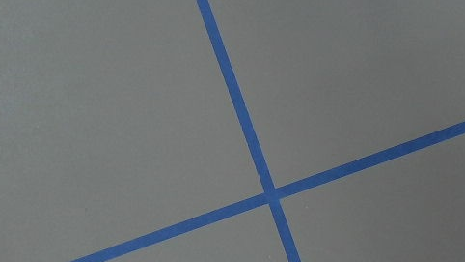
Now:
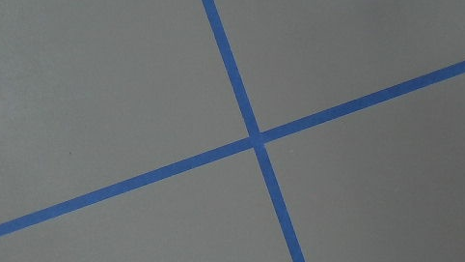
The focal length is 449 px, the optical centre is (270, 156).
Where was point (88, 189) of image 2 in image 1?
[104, 245]
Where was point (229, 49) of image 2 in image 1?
[243, 105]
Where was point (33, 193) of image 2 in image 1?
[49, 249]
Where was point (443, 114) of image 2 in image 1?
[458, 169]
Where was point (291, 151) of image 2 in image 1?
[307, 206]
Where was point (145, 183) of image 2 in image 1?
[161, 238]
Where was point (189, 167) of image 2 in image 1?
[205, 223]
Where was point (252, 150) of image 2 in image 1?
[267, 206]
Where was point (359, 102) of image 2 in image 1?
[374, 158]
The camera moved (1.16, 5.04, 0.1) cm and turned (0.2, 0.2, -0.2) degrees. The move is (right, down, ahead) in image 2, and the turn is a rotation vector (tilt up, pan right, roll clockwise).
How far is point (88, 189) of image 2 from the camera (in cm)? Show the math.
Match in image 1: (104, 245)
Lens distortion: small
Without the rotation = (104, 245) rotated by (-0.2, -0.2, 0.2) degrees = (102, 246)
Disparity in y = 246 − 189 = 57 px
Pixels from centre = 246 − 156 = 90 px
Depth = (focal length × move down − pixels from centre × move ahead) / disparity = (449 × 5.04 − 90 × 0.1) / 57 = (2262.96 − 9) / 57 = 2253.96 / 57 = 39.5 cm
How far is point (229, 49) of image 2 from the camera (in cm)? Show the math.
Match in image 1: (243, 105)
Lens distortion: small
Without the rotation = (243, 105) rotated by (-0.2, -0.2, 0.2) degrees = (242, 106)
Disparity in y = 106 − 49 = 57 px
Pixels from centre = 106 − 156 = -50 px
Depth = (focal length × move down − pixels from centre × move ahead) / disparity = (449 × 5.04 − (-50) × 0.1) / 57 = (2262.96 − (-5)) / 57 = 2267.96 / 57 = 39.8 cm
